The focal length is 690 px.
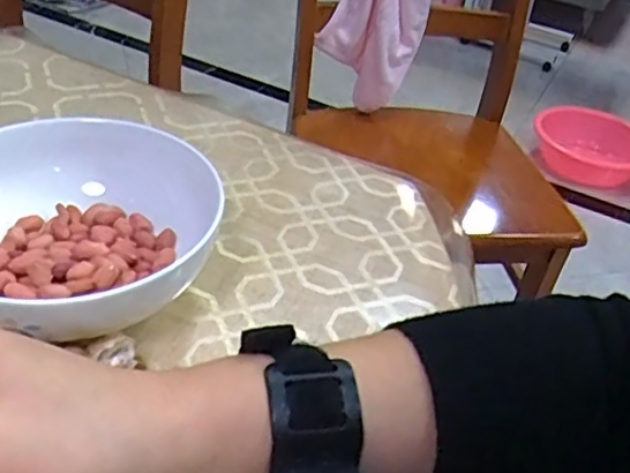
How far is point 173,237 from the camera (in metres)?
0.396

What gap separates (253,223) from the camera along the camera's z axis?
0.455 meters

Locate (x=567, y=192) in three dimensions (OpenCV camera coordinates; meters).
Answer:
(0.735, -0.131, 2.011)

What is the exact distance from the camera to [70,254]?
364 mm

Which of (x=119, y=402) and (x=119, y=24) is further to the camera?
(x=119, y=24)

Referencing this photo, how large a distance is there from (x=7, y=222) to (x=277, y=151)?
0.205m

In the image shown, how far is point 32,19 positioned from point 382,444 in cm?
250.0

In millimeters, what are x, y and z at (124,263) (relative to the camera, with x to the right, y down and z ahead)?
(-103, 14, 371)

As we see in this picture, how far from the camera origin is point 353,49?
117.0 cm

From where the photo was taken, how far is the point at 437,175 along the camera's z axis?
3.834ft

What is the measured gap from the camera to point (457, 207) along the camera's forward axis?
118.9 centimetres

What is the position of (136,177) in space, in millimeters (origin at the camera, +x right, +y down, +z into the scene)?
(-108, -36, 411)

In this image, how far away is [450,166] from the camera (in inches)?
45.39

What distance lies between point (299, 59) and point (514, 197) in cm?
42.9

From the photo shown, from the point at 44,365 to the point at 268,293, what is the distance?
0.595ft

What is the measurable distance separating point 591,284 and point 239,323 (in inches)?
60.62

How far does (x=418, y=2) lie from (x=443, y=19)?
8.8 cm

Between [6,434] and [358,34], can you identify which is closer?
[6,434]

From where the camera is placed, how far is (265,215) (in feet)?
1.521

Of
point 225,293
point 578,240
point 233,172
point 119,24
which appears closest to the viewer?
point 225,293

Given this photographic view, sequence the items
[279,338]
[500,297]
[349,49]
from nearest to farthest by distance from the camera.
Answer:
[279,338]
[349,49]
[500,297]

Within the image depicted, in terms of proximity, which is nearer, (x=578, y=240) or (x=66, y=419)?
(x=66, y=419)

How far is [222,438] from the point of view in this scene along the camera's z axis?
0.830 ft
